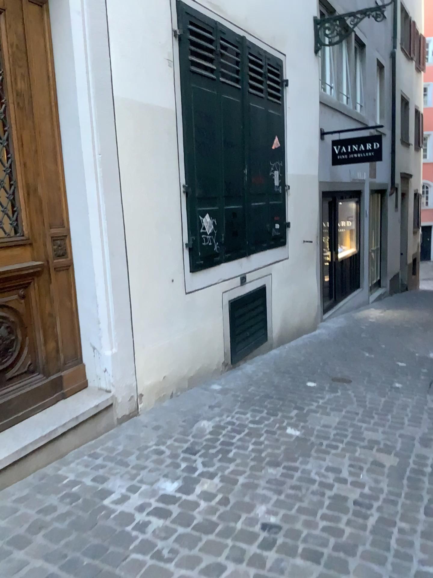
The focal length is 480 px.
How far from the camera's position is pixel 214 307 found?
422cm

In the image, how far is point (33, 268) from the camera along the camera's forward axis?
2766 mm

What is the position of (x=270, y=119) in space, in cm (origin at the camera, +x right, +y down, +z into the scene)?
(57, -168, 498)

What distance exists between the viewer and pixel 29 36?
2.65m

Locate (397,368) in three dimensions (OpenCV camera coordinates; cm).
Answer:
(180, 85, 477)

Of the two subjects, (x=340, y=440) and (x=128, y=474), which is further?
(x=340, y=440)

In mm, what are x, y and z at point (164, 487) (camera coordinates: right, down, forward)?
(-256, 1032, 2424)

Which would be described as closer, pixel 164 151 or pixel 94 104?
pixel 94 104

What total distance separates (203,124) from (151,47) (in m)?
0.75

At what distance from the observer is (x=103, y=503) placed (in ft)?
7.46

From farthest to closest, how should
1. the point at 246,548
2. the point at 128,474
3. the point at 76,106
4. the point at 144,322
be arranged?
the point at 144,322
the point at 76,106
the point at 128,474
the point at 246,548

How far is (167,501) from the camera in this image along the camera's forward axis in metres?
2.30

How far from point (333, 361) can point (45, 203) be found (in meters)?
3.35

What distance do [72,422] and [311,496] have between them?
137 cm

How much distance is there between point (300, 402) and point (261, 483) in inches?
52.4

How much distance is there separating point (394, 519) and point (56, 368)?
6.66 ft

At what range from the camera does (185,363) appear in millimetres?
3830

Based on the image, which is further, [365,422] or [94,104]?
[365,422]

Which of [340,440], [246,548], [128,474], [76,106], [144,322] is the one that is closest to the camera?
[246,548]

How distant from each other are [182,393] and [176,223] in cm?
134

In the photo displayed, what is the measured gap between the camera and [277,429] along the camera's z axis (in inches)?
126

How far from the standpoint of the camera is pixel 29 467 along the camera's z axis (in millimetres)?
2508

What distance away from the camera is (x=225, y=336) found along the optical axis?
4441 mm
